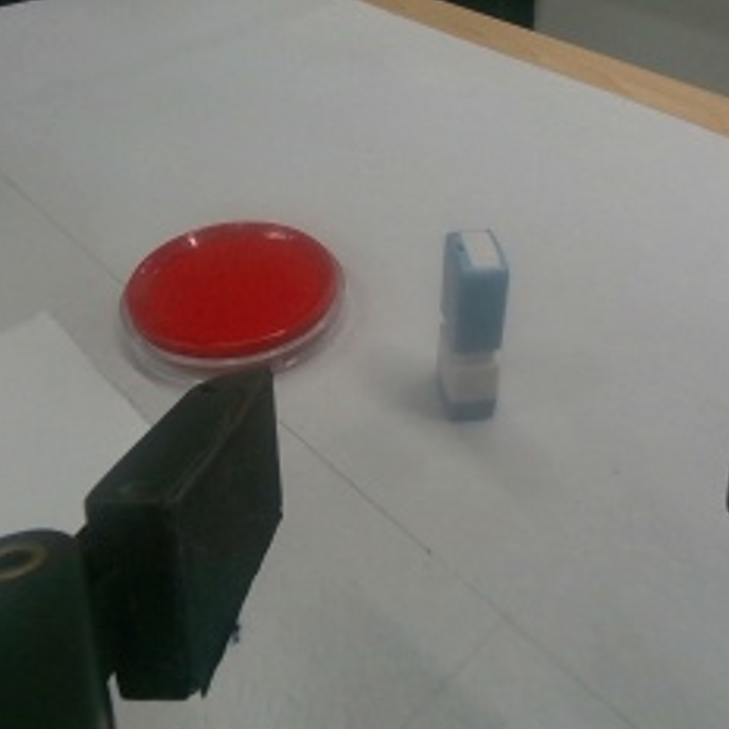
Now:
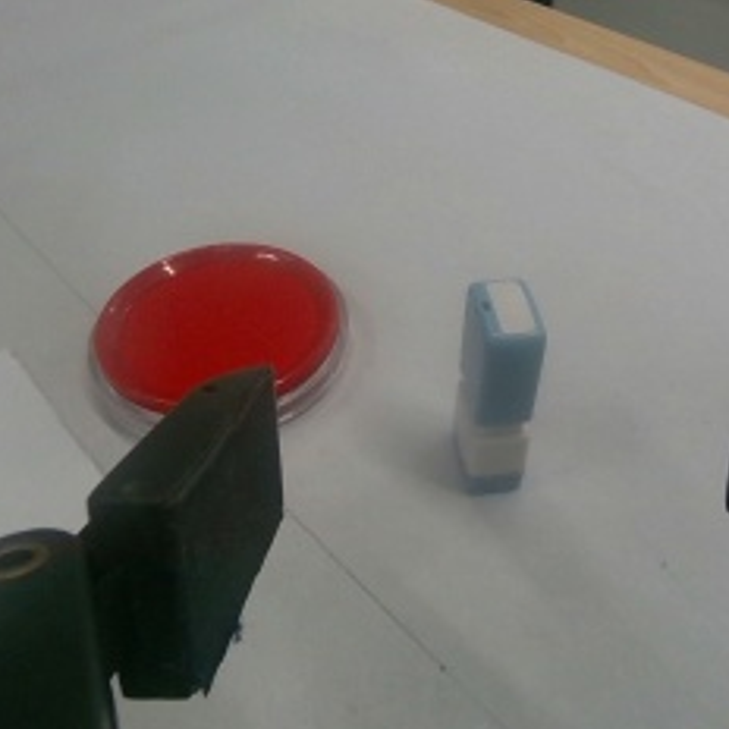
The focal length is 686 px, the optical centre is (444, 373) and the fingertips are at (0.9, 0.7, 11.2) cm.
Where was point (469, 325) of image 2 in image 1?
[447, 268]
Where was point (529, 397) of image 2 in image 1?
[498, 325]
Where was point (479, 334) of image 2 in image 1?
[454, 272]
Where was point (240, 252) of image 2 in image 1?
[252, 229]
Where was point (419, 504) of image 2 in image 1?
[407, 430]
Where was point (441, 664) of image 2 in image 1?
[427, 548]
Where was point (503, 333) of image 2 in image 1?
[474, 267]
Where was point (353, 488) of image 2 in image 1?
[351, 418]
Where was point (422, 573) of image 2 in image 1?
[411, 482]
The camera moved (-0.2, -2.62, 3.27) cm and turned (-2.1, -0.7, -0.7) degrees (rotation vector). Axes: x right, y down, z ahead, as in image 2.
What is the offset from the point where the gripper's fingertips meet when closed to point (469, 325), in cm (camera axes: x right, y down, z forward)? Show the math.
Same point in image 1: (447, 268)
Lens distortion: small
Without the rotation = (447, 268) rotated by (2.1, 0.7, 0.7) degrees = (457, 242)
Shift in y = 242 - 325 = -83 px
Pixels from centre = 242 - 373 = -131 px
Depth = (focal length * move down - pixels from centre * move ahead) / shift = (686 * (-2.62) - (-131) * 3.27) / (-83) = (-1797.32 - (-428.37)) / (-83) = -1368.95 / (-83) = 16.5 cm
Right of the camera = (x - centre x) * depth / focal length = (469 - 444) * 16.5 / 686 = 0.6 cm
Down from the camera = (y - centre y) * depth / focal length = (325 - 373) * 16.5 / 686 = -1.2 cm
From the fingertips = (right, down, depth) - fingertips = (0.6, -1.2, 16.5) - (0.9, 0.7, 11.2) = (-0.3, -1.9, 5.3) cm
Would closing now pinch that exact spot? no
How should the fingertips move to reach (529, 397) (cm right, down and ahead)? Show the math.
Same point in image 1: (498, 325)
Lens distortion: small
Without the rotation = (498, 325) rotated by (2.1, 0.7, 0.7) degrees = (507, 300)
Shift in y = 300 - 397 = -97 px
Pixels from centre = 300 - 373 = -73 px
Depth = (focal length * move down - pixels from centre * move ahead) / shift = (686 * (-2.62) - (-73) * 3.27) / (-97) = (-1797.32 - (-238.71)) / (-97) = -1558.61 / (-97) = 16.1 cm
Right of the camera = (x - centre x) * depth / focal length = (529 - 444) * 16.1 / 686 = 2.0 cm
Down from the camera = (y - centre y) * depth / focal length = (397 - 373) * 16.1 / 686 = 0.6 cm
From the fingertips = (right, down, depth) - fingertips = (2.0, 0.6, 16.1) - (0.9, 0.7, 11.2) = (1.1, -0.1, 4.9) cm
Would closing now pinch that exact spot? no
